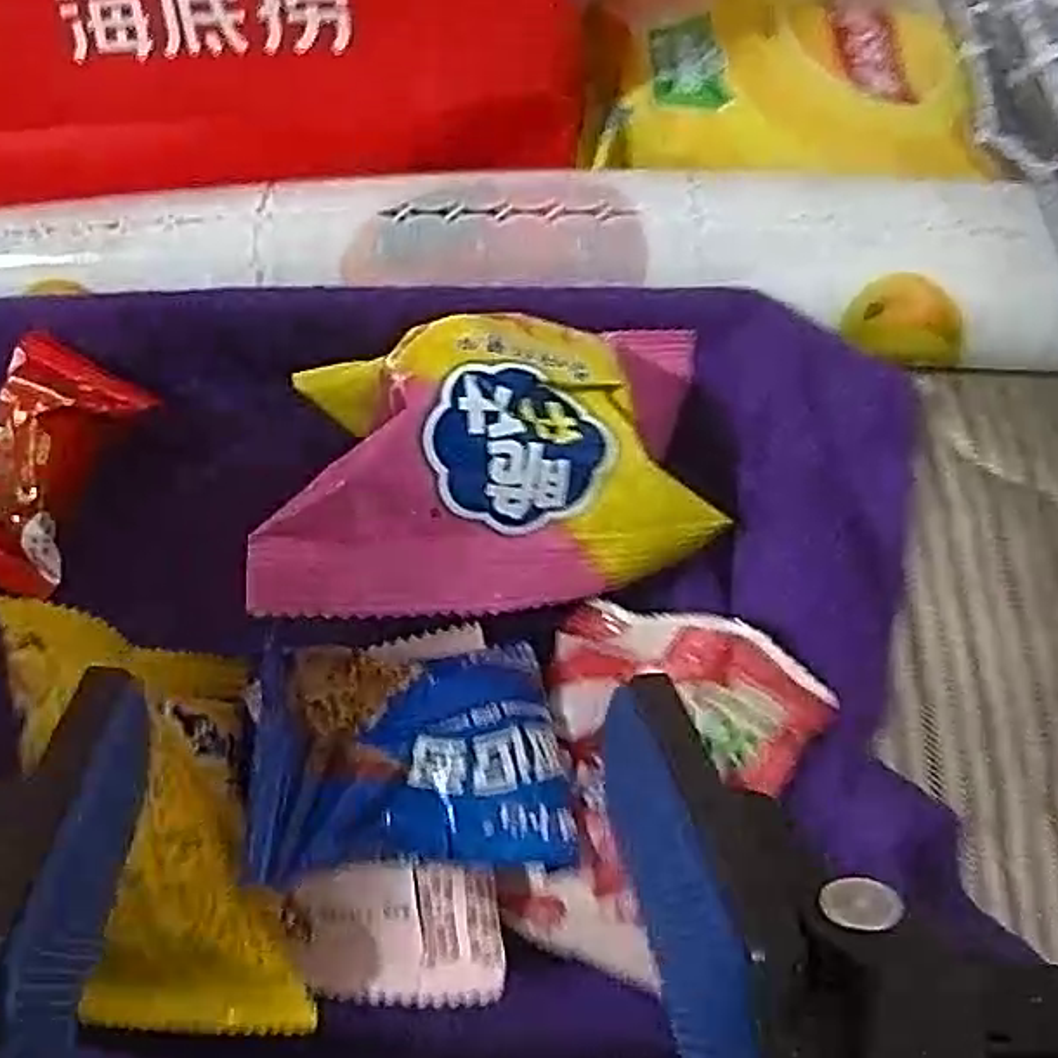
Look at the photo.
From the blue snack packet at x=389, y=758 to the purple cloth at x=793, y=437 it is 0.129 meters.
The z-distance from the camera to the yellow packet at x=196, y=946 is 0.171 meters.
Lengthwise, the blue snack packet at x=389, y=758 comes in at around 0.058 meters.
